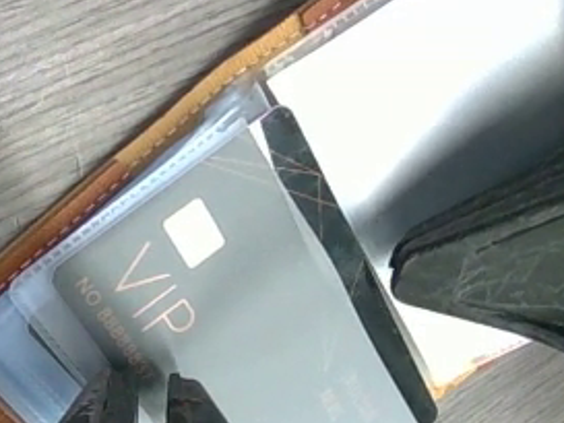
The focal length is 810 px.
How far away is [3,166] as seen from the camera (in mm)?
134

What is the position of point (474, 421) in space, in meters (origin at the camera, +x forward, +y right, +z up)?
(0.228, 0.052, -0.058)

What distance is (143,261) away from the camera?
14.2 cm

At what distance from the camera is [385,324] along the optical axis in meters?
0.17

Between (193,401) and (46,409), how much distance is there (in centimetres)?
3.4

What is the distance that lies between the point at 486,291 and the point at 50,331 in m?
0.08

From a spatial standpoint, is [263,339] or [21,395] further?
[263,339]

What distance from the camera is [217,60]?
6.08 inches

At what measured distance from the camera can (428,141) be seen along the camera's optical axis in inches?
6.74

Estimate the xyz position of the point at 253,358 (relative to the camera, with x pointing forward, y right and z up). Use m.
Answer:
(0.158, -0.006, -0.029)

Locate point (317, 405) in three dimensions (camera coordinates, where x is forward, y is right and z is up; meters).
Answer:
(0.169, 0.007, -0.040)

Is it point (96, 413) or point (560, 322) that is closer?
point (96, 413)

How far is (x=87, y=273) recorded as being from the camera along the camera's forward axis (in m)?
0.14

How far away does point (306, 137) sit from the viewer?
15.8cm

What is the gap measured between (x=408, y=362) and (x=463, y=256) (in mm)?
34

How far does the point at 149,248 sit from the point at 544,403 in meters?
0.15

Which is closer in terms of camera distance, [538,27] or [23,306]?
[23,306]

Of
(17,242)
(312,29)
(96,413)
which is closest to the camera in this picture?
(96,413)

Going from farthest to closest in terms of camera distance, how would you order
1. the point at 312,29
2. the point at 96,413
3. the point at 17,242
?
1. the point at 312,29
2. the point at 17,242
3. the point at 96,413

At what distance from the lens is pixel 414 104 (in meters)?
0.17

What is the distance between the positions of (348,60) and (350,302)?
4.7cm

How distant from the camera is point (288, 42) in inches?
6.12

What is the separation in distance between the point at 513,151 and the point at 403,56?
1.36 inches
